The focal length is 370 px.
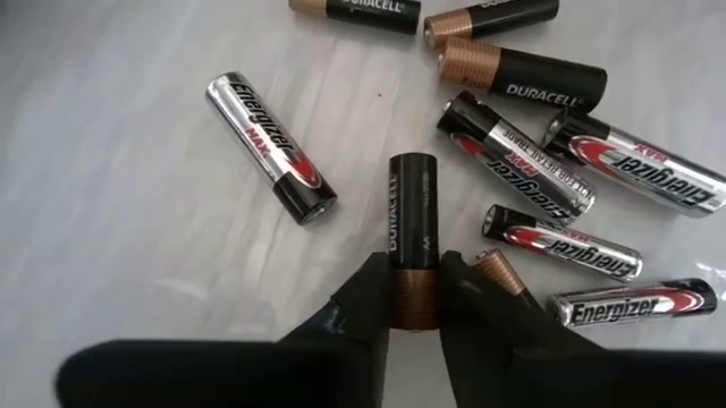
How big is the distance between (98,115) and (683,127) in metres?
0.20

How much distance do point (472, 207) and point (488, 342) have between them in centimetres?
6.5

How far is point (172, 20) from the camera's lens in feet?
0.42

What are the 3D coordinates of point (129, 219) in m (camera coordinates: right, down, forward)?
(-0.077, 0.004, 0.119)

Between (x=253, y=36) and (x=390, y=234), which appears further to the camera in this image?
(x=253, y=36)

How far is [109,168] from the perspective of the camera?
0.12 meters

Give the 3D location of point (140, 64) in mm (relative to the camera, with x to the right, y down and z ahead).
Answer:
(-79, -50, 127)

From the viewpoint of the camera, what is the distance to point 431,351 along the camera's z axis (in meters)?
0.11

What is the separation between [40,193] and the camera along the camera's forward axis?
12.0 cm

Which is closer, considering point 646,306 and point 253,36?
point 646,306

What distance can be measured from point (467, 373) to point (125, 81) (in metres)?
0.14

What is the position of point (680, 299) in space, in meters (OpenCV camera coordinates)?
(0.091, 0.027, 0.105)

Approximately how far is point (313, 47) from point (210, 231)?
7.3 centimetres

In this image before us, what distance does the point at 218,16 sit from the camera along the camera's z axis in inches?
5.11

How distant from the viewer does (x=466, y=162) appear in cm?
12.3

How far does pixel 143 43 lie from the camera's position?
128mm

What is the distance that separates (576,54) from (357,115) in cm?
8.1

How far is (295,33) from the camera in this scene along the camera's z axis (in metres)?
0.13

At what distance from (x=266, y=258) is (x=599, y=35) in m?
0.14

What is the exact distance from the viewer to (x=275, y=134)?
113 millimetres
